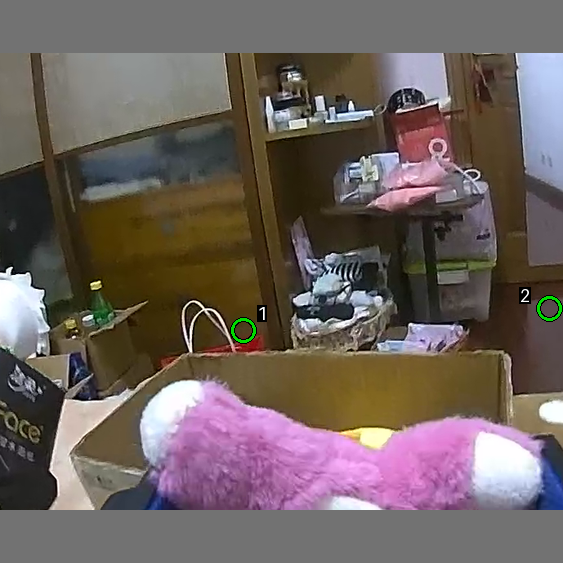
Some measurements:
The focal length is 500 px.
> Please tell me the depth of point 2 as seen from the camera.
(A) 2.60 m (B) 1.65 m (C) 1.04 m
(B)
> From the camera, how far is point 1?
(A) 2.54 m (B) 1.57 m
(B)
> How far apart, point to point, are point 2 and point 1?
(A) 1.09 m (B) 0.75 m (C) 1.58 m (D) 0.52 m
(A)
